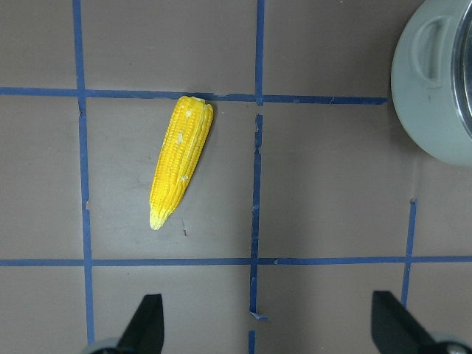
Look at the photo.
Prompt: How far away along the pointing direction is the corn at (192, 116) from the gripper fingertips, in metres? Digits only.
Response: 0.284

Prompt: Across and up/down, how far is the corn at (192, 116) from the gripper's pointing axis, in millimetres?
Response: left: 70 and up: 107

